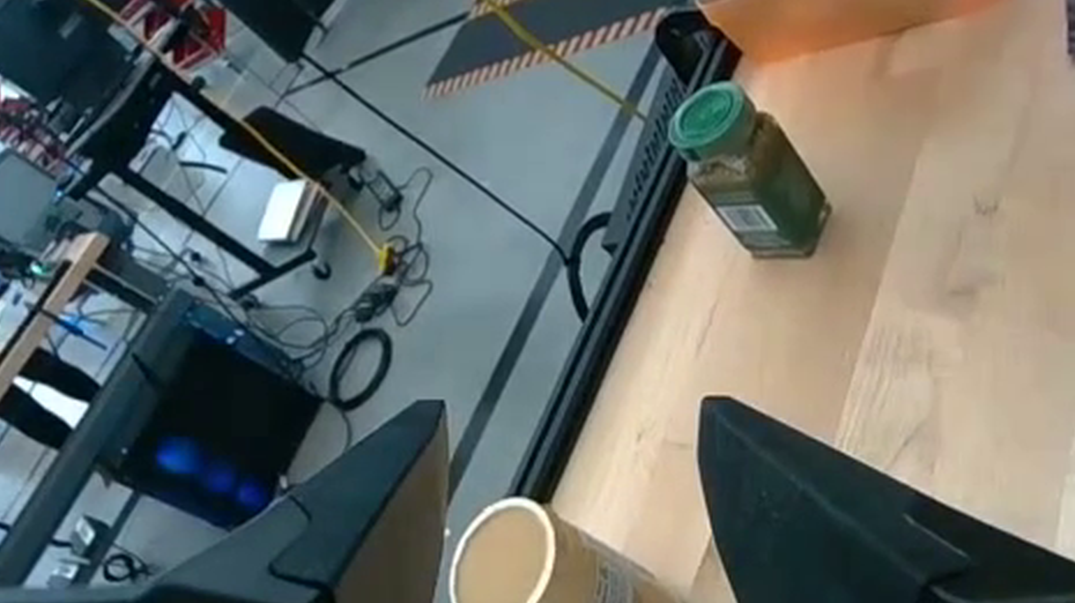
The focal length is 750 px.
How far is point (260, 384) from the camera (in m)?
2.388
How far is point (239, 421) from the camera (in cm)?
233.9
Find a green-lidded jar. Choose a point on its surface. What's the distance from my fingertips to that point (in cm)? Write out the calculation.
Where the fingertips would meet: pixel (565, 436), depth: about 11.0 cm
Green-lidded jar: pixel (750, 174), depth: about 39.7 cm
Ahead = object depth - fingertip depth = 39.7 - 11.0 = 28.7 cm
Right of the fingertips: about 12.5 cm
Down from the fingertips: about -8.8 cm
Distance = sqrt(ahead^2 + right^2 + down^2) = sqrt(28.7^2 + 12.5^2 + (-8.8)^2) = 32.5 cm
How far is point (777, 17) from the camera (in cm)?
51.4
